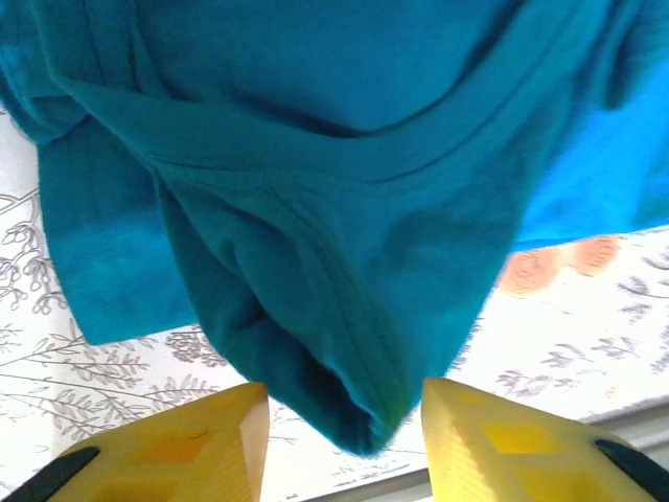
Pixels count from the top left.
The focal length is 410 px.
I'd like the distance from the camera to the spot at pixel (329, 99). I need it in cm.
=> 12.3 cm
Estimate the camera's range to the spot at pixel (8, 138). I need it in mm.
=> 142 mm
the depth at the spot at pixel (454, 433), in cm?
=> 6.8 cm
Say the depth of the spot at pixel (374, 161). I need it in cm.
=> 12.3 cm
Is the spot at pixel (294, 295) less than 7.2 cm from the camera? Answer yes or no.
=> No
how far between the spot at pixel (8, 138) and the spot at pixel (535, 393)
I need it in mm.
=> 279 mm
